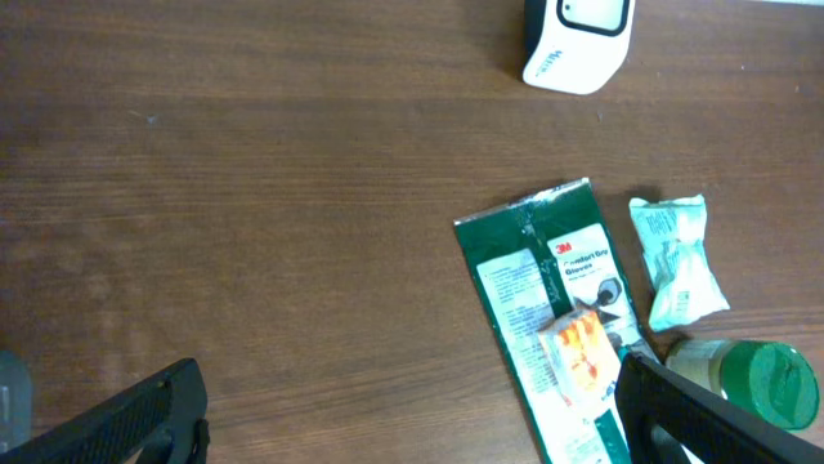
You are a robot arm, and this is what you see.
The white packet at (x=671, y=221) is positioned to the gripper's right.
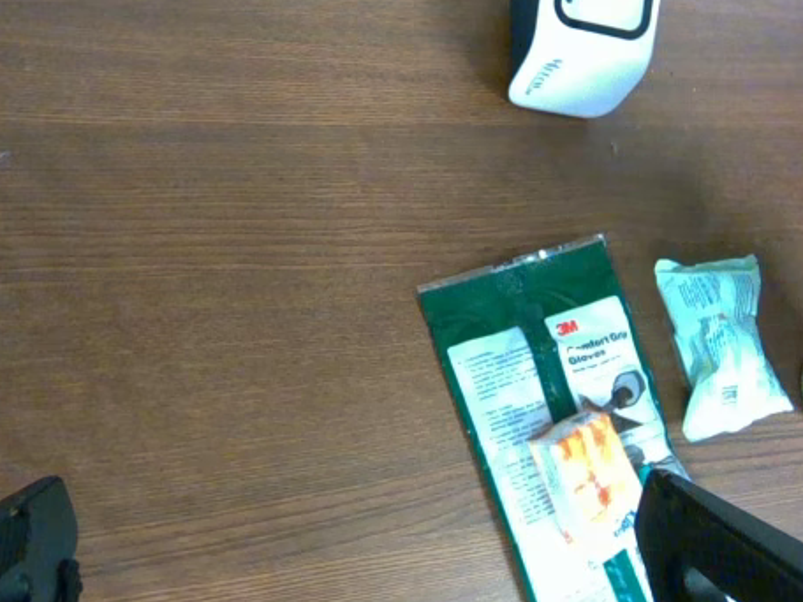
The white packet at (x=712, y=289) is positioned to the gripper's right.
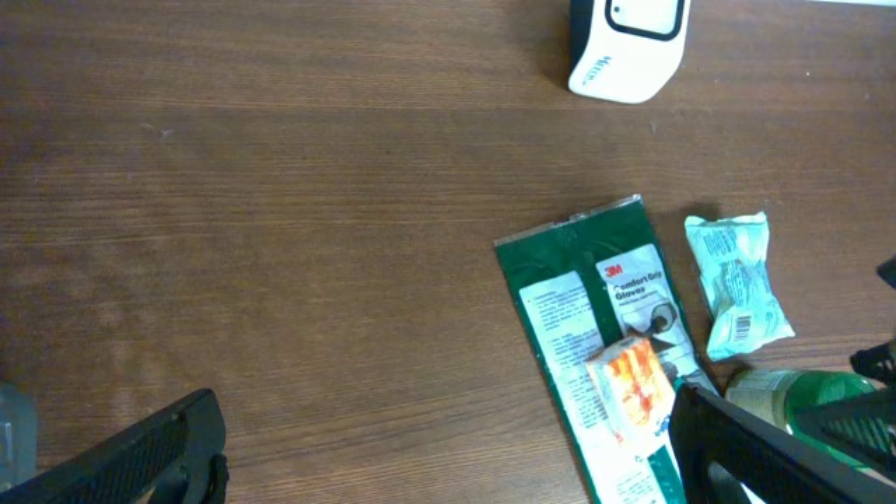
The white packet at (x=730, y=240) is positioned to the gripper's right.
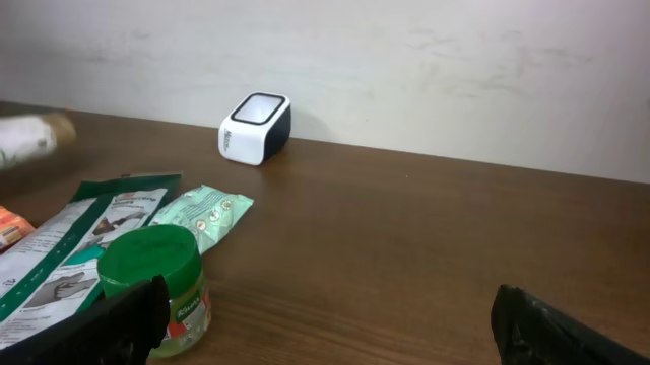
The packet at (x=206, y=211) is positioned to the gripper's left.
